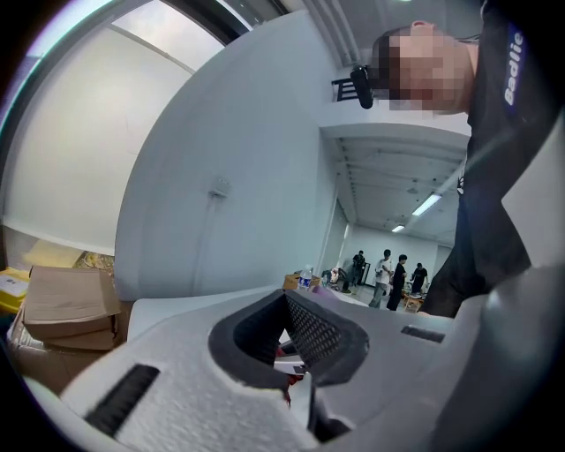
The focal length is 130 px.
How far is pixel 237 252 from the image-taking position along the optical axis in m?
0.742

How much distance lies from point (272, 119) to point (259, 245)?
84.8 centimetres

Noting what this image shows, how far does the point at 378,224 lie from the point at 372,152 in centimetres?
325.2

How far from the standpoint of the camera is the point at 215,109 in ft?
1.483

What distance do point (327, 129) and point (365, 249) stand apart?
423.7 cm

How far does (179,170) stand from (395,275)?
4.227 metres

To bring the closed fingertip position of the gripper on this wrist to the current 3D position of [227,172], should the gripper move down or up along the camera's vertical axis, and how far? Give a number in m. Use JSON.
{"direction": "up", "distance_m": 0.312}

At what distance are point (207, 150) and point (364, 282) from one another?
5.316 meters

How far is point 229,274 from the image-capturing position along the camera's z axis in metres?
0.714

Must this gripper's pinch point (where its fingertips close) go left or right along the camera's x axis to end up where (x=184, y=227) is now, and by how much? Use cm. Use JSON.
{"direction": "left", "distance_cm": 41.5}

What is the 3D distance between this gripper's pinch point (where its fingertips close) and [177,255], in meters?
0.578

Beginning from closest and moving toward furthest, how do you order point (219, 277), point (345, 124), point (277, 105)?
point (219, 277) < point (277, 105) < point (345, 124)

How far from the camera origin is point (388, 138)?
121.9cm

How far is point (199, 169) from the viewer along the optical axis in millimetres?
486

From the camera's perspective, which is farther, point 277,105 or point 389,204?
point 389,204

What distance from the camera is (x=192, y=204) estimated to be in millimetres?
496

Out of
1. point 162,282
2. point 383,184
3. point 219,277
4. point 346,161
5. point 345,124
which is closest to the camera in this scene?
point 162,282

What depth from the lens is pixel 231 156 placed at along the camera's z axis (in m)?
0.593

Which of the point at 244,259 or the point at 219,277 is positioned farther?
the point at 244,259

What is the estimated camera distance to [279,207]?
0.985m

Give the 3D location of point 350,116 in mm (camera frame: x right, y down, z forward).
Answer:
(706, -1135, 1067)

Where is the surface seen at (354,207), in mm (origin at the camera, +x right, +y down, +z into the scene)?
(2169, -566, 3695)

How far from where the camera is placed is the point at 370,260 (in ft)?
13.306

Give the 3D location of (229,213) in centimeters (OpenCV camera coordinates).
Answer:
(-27.2, -6.5, 65.4)

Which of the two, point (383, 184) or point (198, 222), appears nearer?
point (198, 222)

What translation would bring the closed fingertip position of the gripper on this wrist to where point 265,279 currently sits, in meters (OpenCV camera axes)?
(-0.141, 0.369, 0.891)

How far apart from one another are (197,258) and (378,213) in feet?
14.804
